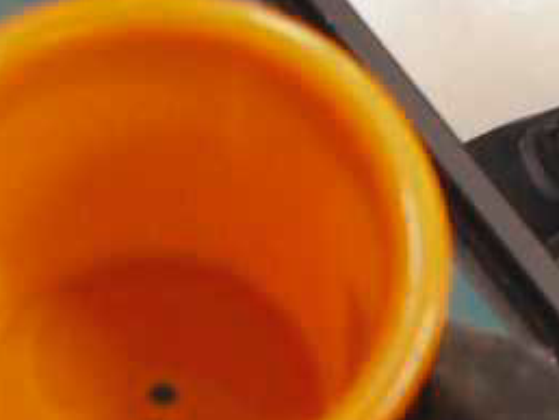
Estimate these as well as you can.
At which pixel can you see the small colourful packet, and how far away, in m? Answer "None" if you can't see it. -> None
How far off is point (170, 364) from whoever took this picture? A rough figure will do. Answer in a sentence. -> That's 0.17 metres.
